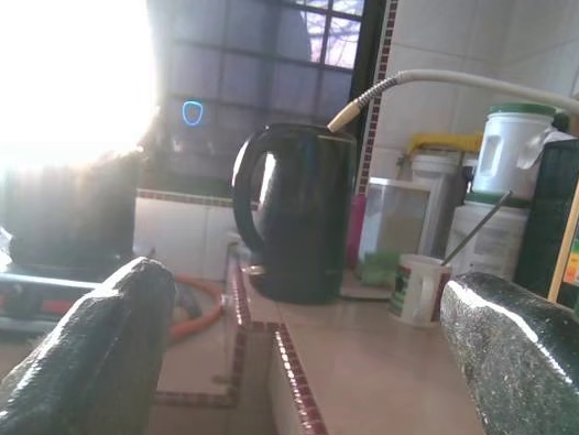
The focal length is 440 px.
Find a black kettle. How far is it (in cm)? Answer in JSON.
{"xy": [298, 215], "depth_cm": 63.4}
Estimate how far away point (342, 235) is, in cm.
66.1
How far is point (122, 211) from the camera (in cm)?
76.5
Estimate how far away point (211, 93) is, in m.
1.12
